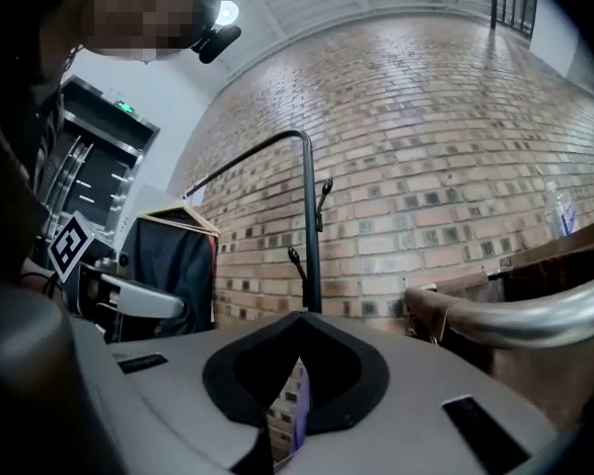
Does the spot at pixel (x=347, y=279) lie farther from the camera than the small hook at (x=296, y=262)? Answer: Yes
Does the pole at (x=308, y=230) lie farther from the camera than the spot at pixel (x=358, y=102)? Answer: No
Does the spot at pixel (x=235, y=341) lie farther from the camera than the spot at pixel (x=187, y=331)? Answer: No
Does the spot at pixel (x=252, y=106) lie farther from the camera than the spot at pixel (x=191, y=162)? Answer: No
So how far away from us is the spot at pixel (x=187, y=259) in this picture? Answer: 68.7 cm
